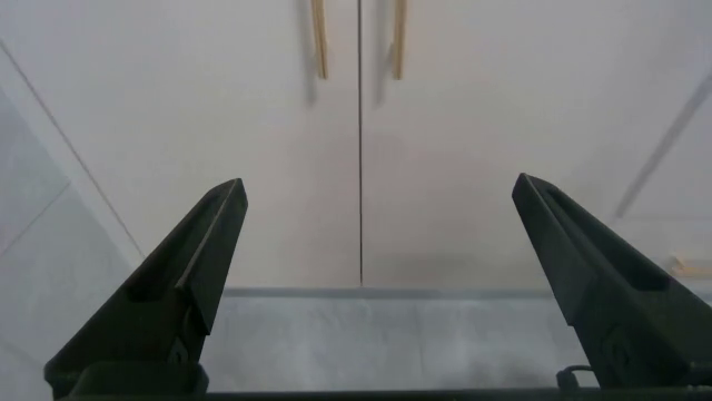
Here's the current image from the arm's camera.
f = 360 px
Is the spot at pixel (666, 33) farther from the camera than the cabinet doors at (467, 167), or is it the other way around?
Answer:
Between the spot at pixel (666, 33) and the cabinet doors at (467, 167), the more distant from the lens is the cabinet doors at (467, 167).
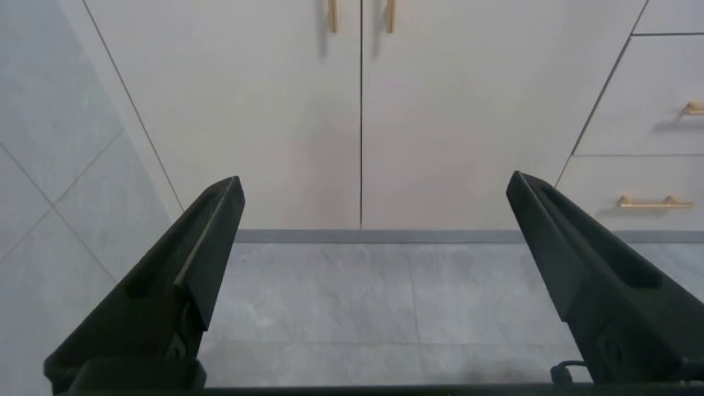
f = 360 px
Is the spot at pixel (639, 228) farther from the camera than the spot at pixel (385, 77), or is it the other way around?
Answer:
Between the spot at pixel (639, 228) and the spot at pixel (385, 77), the more distant from the lens is the spot at pixel (639, 228).
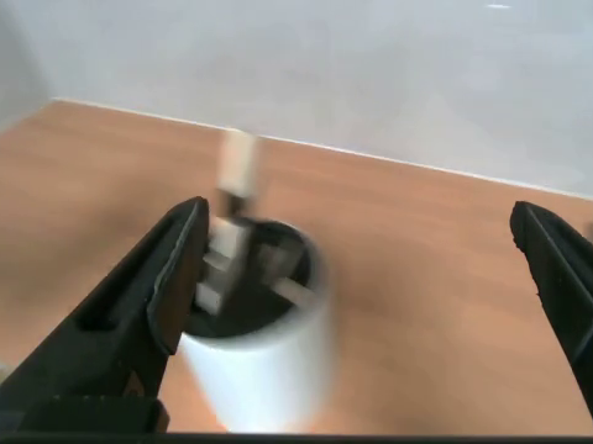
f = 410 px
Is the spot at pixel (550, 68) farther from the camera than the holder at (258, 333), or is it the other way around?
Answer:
Between the spot at pixel (550, 68) and the holder at (258, 333), the more distant from the lens is the spot at pixel (550, 68).
